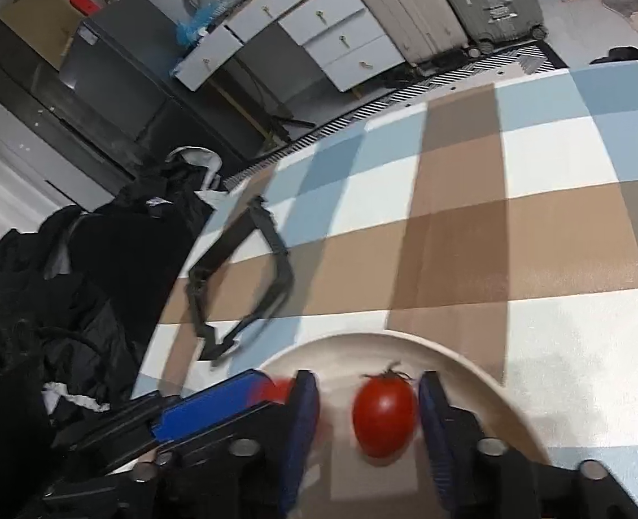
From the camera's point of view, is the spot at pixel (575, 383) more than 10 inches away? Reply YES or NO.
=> NO.
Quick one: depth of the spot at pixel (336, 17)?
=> 50.3 inches.
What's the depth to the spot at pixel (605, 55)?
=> 30.9 inches.
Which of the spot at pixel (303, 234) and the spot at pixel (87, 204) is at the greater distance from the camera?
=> The spot at pixel (87, 204).
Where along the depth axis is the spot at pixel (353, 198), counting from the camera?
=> 11.0 inches.
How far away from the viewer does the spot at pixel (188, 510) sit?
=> 2.4 inches.
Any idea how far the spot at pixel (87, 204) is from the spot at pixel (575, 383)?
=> 134.3 inches.
